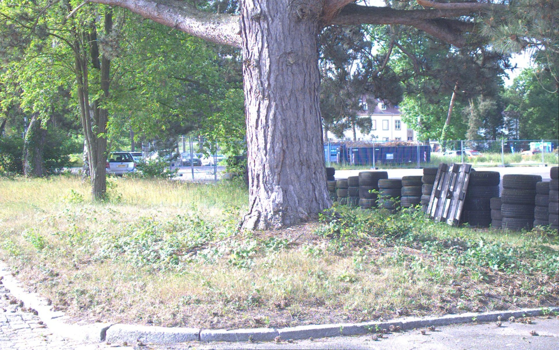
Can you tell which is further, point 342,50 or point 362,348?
point 342,50

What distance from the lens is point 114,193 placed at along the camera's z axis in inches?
889

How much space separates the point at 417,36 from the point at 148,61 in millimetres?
9746

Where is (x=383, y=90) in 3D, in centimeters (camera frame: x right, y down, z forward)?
(208, -157, 1958)

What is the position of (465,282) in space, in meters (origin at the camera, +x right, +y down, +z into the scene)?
(1.73, 1.01, 9.19)

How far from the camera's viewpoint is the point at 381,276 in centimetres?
947

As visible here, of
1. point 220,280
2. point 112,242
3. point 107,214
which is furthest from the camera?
point 107,214

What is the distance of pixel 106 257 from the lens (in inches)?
462

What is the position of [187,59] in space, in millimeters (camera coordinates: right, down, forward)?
(-2392, -2955, 26480)

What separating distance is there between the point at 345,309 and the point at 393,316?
41 centimetres

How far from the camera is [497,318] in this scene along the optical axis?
8.42 meters

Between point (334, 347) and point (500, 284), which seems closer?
point (334, 347)

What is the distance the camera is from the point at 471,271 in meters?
9.42

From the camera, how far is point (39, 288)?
10.7m

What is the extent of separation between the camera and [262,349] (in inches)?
294

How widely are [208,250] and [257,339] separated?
3.78 m

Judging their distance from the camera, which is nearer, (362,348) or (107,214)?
(362,348)

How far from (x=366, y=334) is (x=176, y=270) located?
8.84ft

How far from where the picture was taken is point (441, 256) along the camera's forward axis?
1010 centimetres

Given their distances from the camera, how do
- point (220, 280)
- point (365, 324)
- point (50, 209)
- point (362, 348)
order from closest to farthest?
point (362, 348) < point (365, 324) < point (220, 280) < point (50, 209)

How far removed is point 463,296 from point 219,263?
2520 mm

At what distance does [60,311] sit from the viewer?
29.3 ft

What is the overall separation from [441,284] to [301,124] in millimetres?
3188
